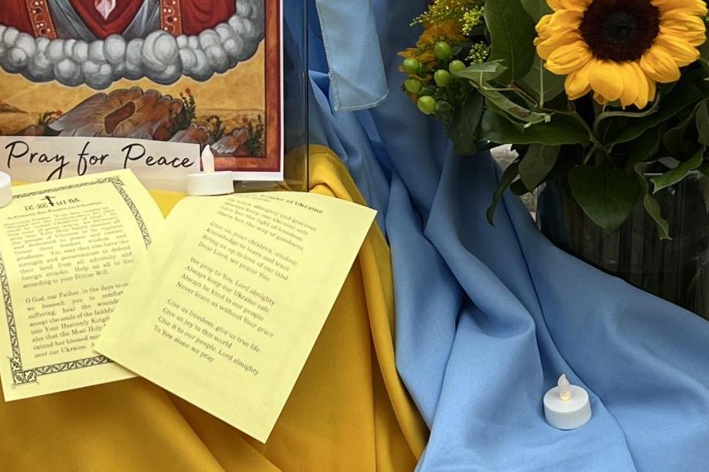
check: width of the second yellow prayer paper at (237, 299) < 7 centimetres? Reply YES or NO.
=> NO
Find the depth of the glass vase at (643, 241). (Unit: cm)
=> 155 centimetres
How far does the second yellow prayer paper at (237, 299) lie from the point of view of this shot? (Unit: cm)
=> 142 centimetres
